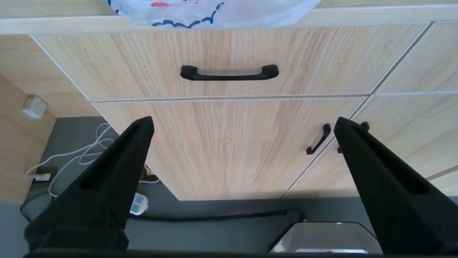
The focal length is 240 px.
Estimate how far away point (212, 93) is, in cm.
36.4
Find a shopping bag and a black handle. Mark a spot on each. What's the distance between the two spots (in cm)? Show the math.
Shopping bag: at (207, 11), depth ≈ 20.4 cm
Black handle: at (229, 77), depth ≈ 31.2 cm
Difference in the image plane ≈ 3.8 cm
Depth difference = 31.2 − 20.4 = 10.8 cm
Distance = √(difference in the image plane² + depth difference²) = √(3.8² + 10.8²) = 11.4 cm
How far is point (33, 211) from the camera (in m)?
1.02
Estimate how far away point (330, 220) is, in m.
0.99
